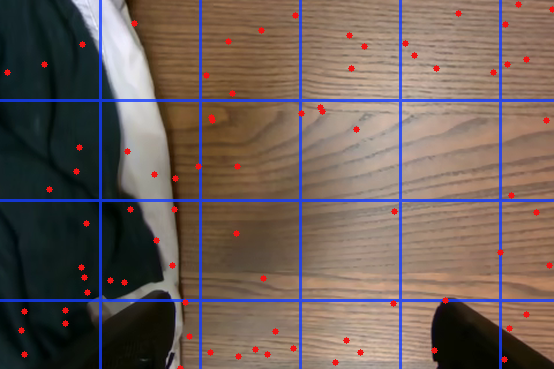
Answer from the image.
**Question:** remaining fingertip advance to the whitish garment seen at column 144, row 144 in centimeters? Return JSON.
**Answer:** {"estimate_cm": 16.2}

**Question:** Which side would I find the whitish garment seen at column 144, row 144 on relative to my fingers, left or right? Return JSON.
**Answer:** {"estimate": "left"}

